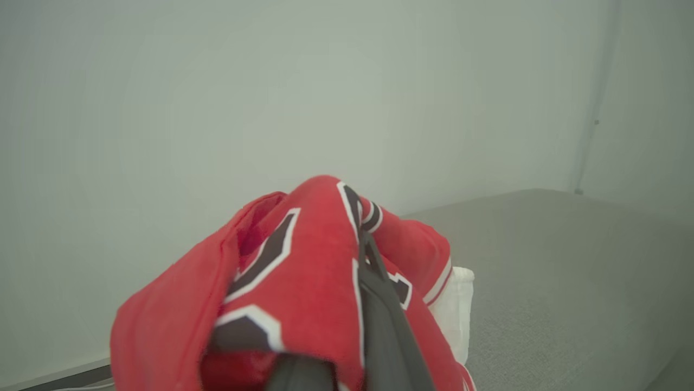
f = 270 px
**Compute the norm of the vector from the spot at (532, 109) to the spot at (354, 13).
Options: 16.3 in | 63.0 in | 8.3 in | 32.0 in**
32.0 in

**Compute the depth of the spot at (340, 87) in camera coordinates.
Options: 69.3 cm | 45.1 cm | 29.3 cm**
69.3 cm

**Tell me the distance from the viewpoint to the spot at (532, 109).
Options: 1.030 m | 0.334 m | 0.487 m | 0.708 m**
1.030 m

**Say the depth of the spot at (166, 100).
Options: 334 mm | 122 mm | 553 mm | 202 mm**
553 mm

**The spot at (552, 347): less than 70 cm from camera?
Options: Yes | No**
Yes

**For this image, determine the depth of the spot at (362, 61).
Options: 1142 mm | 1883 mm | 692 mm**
692 mm

